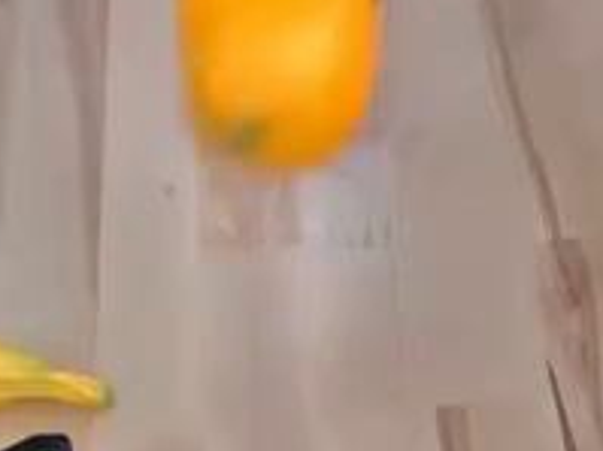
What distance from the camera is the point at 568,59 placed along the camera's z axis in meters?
0.44

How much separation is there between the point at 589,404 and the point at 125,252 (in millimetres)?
200

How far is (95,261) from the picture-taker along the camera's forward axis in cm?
42.3

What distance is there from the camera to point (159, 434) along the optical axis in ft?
1.22

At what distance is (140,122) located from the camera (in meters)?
0.46

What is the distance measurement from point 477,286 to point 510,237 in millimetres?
26

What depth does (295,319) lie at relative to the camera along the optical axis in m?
0.39

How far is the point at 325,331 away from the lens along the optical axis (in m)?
0.39

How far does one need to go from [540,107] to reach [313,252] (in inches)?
4.69

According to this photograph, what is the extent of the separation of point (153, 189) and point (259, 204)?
0.05 metres

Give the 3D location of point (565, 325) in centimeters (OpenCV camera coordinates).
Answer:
(10.0, 3.8, 37.1)

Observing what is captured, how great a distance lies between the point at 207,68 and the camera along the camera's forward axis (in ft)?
0.72

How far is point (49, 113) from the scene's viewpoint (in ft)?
1.56

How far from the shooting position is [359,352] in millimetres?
378

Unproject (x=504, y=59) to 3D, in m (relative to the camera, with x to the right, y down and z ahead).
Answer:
(0.092, -0.074, 0.450)

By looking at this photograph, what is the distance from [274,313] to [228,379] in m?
0.03

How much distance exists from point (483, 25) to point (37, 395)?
0.26m

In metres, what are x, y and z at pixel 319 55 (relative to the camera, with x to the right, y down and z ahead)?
(0.004, -0.036, 0.218)
